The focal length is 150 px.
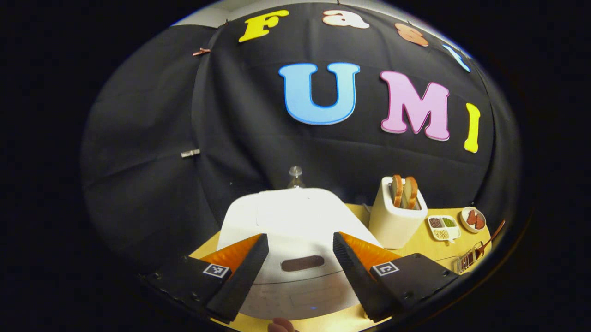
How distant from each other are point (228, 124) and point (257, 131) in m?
0.186

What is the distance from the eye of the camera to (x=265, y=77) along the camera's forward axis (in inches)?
21.05

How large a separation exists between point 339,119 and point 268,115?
29.9 cm

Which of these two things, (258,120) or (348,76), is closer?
(348,76)

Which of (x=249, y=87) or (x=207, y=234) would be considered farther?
(x=207, y=234)

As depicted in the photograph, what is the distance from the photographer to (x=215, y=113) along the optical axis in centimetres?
65.5

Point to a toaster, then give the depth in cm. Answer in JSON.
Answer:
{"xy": [393, 221], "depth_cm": 27.1}

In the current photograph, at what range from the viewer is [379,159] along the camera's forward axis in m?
0.529

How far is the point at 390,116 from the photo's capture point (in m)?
0.451

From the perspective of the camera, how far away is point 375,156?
1.739ft

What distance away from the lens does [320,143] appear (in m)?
0.576

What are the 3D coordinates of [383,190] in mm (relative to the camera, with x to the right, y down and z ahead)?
(244, 69, 357)

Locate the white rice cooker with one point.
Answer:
(288,217)

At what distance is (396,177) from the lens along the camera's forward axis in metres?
0.322

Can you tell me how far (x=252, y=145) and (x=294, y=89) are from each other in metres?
0.343

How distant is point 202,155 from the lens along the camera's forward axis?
2.361 ft

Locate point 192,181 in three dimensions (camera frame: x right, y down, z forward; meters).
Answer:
(-0.591, 0.081, 0.687)

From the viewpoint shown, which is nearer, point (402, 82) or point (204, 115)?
point (402, 82)

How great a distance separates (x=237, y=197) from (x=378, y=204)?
2.555 feet

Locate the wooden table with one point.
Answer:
(415, 242)
